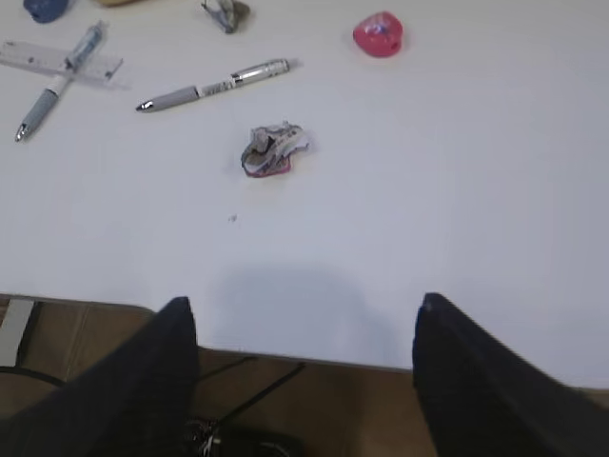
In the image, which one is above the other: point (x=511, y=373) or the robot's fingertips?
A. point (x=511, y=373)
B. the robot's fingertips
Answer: B
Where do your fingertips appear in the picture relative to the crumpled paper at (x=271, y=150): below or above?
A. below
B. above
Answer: A
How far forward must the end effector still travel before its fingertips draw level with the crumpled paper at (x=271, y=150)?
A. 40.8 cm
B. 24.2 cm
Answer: B
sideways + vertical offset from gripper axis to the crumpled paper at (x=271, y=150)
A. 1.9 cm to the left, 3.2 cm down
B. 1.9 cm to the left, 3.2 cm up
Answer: A
